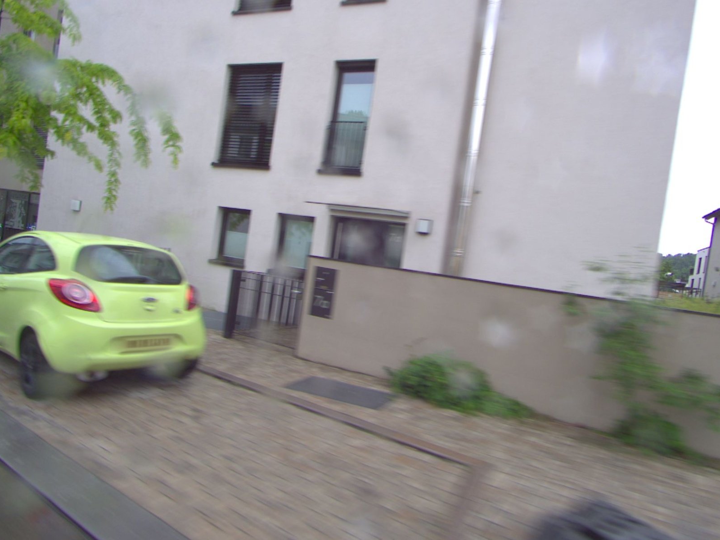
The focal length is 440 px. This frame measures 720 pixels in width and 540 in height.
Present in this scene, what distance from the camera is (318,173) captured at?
962 cm

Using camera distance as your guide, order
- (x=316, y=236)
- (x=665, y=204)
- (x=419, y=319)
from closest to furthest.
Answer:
(x=419, y=319) < (x=665, y=204) < (x=316, y=236)

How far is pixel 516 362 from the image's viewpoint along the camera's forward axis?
5.08 metres

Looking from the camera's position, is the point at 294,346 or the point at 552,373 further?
the point at 294,346

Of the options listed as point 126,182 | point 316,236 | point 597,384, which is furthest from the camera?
point 126,182

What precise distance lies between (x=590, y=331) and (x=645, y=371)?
0.83m

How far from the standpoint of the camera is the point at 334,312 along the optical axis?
6417mm

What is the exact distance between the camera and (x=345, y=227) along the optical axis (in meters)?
9.58

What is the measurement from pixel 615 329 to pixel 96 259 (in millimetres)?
5273

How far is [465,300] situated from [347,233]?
4.54m

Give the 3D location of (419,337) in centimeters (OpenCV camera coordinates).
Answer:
(78, 85, 574)

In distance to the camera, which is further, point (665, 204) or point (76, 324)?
point (665, 204)

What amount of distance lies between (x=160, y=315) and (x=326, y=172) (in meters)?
5.99

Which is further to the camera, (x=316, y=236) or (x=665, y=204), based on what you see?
(x=316, y=236)

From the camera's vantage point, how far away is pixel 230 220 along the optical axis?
1119cm

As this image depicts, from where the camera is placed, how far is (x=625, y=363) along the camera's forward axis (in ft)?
14.5

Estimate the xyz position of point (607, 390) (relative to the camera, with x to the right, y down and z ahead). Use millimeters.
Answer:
(2655, 1245, 4606)

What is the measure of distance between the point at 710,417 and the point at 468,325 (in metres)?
2.54

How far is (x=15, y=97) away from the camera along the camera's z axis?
288 inches

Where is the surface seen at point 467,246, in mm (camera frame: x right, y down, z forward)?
(2156, -443, 8769)

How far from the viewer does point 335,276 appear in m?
6.47

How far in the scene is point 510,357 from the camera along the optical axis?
5.12 m

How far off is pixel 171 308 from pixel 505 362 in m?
3.76
